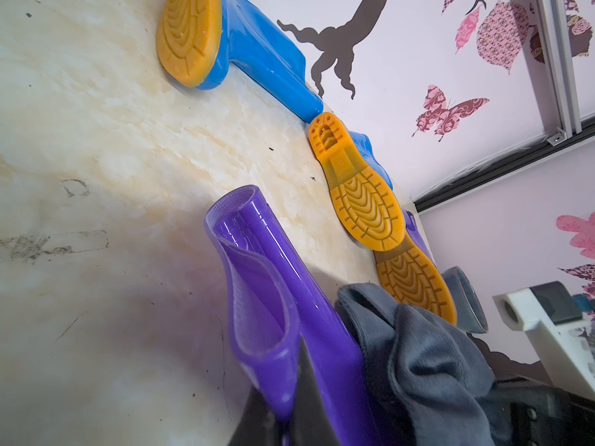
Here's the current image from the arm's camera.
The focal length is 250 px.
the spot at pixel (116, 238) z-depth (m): 0.15
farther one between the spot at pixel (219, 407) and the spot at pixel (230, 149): spot at pixel (230, 149)
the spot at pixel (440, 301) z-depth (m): 0.38
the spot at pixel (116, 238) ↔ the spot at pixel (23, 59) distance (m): 0.13
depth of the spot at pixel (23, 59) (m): 0.15
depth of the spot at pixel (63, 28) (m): 0.18
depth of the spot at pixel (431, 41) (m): 0.58
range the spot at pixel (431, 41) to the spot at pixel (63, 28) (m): 0.68
